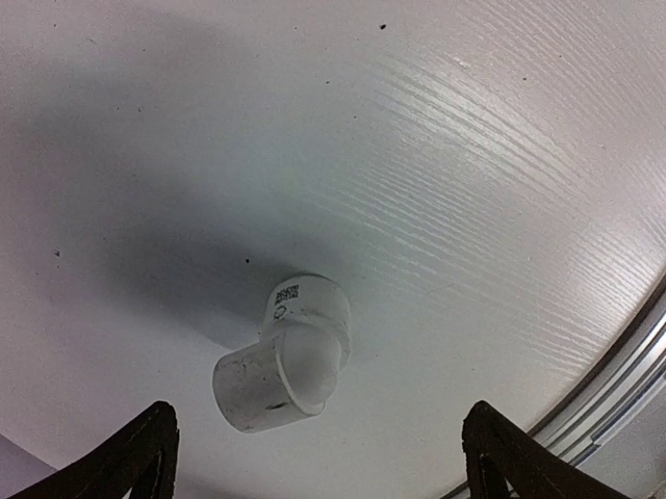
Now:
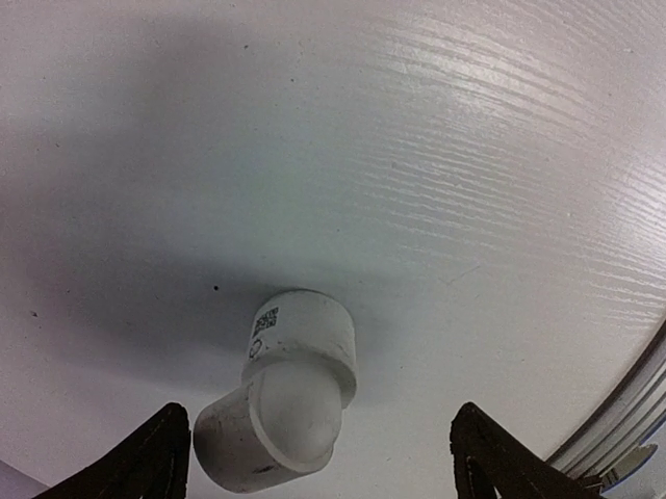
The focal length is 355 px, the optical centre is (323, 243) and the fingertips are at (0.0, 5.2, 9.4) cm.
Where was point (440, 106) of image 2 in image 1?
[453, 161]
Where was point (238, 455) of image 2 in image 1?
[256, 393]
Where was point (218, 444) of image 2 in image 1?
[238, 383]
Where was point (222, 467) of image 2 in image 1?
[237, 404]
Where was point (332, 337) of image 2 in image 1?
[340, 315]
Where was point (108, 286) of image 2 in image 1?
[145, 241]
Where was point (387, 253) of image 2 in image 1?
[389, 259]
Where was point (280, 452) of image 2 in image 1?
[294, 393]
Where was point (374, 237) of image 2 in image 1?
[382, 245]
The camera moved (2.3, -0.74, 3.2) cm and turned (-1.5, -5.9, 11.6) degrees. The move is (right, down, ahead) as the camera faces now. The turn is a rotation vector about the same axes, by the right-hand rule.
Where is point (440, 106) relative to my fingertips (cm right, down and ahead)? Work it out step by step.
Same point in image 1: (453, 161)
Lens distortion: large, but it mostly cancels out here
Corrected for the turn = (453, 161) rotated by (1.5, 5.9, -11.6) degrees = (476, 118)
Disparity in x = 476 - 440 = 36 px
Pixels from centre = 476 - 323 = 153 px
Depth = (focal length * move right - pixels from centre * move ahead) / disparity = (355 * 2.3 - 153 * 3.2) / 36 = (816.5 - 489.6) / 36 = 326.9 / 36 = 9.1 cm
Right of the camera ≈ 3.3 cm
Down from the camera ≈ -3.8 cm
Offset = (right, down, depth) - fingertips = (3.3, -3.8, 9.1) - (0.0, 5.2, 9.4) = (3.3, -9.0, -0.3) cm
Is that point where the fingertips would close? no
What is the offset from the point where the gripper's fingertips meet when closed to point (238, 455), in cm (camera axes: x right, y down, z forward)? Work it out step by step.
Same point in image 1: (256, 393)
Lens distortion: too large to triangulate
Depth by eye ≈ 8.2 cm
Right of the camera ≈ -2.3 cm
Down from the camera ≈ 5.7 cm
Offset = (right, down, depth) - fingertips = (-2.3, 5.7, 8.2) - (0.0, 5.2, 9.4) = (-2.3, 0.5, -1.2) cm
Is that point where the fingertips would close? maybe
